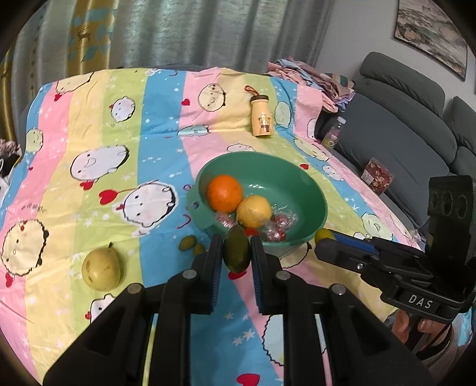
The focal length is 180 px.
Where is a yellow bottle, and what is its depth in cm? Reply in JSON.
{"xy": [261, 116], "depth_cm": 54.7}
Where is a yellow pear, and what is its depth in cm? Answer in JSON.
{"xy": [102, 269], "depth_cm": 15.3}
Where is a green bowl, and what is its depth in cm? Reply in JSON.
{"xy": [309, 190], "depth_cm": 31.5}
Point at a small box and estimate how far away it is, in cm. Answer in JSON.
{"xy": [377, 176], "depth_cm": 55.3}
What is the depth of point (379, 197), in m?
0.55
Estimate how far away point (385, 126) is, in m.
0.60
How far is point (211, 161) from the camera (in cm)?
29.9
